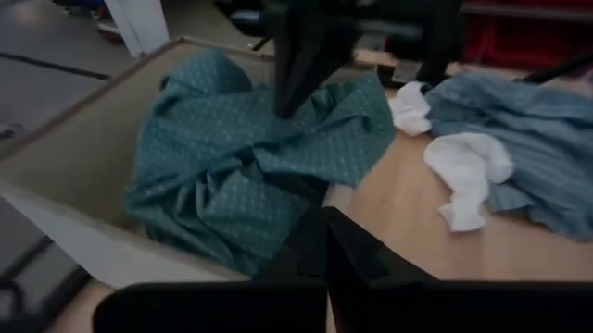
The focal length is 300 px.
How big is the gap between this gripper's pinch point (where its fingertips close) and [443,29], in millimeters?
162

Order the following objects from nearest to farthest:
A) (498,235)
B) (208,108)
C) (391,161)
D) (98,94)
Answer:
(208,108)
(98,94)
(498,235)
(391,161)

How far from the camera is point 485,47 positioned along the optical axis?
1.763 meters

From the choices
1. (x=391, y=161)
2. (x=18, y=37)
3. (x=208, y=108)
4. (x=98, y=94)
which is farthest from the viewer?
(x=18, y=37)

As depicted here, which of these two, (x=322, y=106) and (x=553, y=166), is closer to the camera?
(x=322, y=106)

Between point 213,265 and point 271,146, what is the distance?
0.099m

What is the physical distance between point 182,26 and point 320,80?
3.398 m

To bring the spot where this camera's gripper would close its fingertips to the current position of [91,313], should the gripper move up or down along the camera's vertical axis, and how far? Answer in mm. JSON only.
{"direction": "down", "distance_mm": 153}

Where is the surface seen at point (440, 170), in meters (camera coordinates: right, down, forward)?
(0.238, 0.002, 0.502)

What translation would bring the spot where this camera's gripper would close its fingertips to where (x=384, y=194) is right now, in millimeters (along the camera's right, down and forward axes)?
(128, 21, 370)

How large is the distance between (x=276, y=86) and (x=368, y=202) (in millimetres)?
292

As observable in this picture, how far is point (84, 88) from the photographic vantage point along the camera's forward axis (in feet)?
7.636

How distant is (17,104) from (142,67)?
102.49 inches

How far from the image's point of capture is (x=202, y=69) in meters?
0.265

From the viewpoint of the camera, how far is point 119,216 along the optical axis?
1.224ft

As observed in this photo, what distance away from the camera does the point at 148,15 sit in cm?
242.9

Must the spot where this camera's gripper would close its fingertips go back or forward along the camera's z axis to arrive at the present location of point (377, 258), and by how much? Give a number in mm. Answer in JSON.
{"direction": "back", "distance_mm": 42}

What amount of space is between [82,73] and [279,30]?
297.4 centimetres

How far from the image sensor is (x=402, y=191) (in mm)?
484

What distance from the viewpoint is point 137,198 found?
25.3cm

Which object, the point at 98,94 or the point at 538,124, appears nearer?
the point at 98,94

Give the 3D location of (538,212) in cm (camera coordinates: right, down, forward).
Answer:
(35.4, 6.3, 43.8)

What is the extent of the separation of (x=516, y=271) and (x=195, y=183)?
1.358ft

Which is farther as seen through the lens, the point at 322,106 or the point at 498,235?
the point at 498,235

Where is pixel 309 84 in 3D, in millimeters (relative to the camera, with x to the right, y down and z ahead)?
(8, -65, 230)

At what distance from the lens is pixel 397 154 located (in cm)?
54.5

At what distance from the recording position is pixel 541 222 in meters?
0.435
